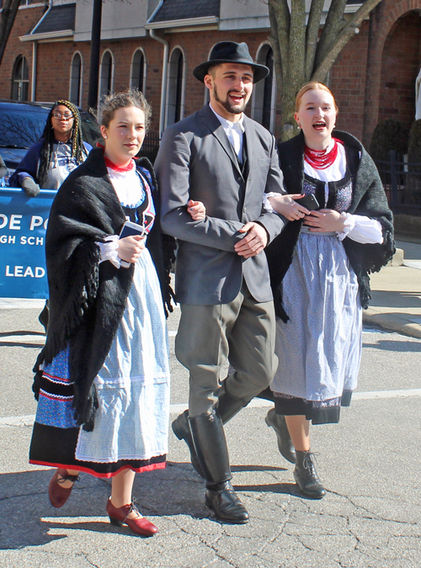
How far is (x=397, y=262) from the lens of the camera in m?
10.9

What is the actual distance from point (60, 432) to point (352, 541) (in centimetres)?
132

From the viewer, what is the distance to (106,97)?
3406 millimetres

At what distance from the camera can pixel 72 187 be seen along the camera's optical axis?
3.23 m

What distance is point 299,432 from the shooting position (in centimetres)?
382

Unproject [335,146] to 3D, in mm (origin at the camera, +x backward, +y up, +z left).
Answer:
(-3939, 698, -636)

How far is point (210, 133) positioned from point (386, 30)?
14705mm

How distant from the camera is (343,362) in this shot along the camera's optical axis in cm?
382

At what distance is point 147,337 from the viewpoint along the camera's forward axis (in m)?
3.26

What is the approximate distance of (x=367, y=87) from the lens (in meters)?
17.6

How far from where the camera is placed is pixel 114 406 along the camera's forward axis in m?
3.20

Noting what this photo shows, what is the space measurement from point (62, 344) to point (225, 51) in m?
1.50

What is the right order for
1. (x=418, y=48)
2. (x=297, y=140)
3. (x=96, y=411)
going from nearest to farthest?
(x=96, y=411)
(x=297, y=140)
(x=418, y=48)

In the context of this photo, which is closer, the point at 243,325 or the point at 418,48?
the point at 243,325

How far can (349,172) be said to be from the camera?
388 centimetres

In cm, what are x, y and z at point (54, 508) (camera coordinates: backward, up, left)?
(-348, -101, 70)

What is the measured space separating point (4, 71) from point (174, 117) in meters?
11.7

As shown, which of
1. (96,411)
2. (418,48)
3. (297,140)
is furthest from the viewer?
(418,48)

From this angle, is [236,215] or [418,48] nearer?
[236,215]

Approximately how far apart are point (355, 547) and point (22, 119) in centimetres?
801

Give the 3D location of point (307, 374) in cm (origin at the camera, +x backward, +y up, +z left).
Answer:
(-373, -44, -47)

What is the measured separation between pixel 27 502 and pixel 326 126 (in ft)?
7.43

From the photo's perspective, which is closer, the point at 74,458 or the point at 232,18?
the point at 74,458
